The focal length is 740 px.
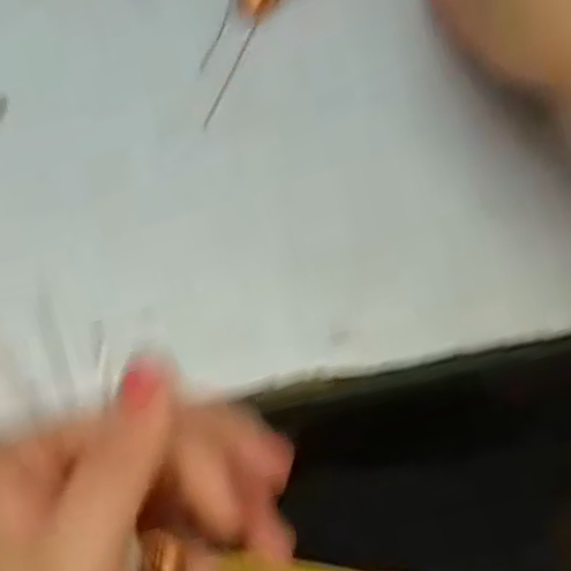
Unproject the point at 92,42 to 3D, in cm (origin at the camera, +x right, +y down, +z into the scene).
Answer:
(-9.3, -11.5, 35.3)

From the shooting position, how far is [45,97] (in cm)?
33.8

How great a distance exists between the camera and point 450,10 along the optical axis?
0.361 metres

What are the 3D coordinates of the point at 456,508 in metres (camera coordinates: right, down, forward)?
(0.130, 0.178, 0.611)

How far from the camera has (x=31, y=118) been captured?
0.333m

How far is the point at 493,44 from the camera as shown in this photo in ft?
1.126

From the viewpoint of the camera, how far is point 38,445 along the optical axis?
0.196 metres

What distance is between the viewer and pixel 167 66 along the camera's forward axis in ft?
1.179

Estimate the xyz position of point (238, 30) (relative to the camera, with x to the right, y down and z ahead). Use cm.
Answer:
(-2.5, -11.7, 35.7)

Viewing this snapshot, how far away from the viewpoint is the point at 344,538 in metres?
0.583

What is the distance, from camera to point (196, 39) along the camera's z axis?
0.363 m

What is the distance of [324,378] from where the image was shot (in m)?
0.304
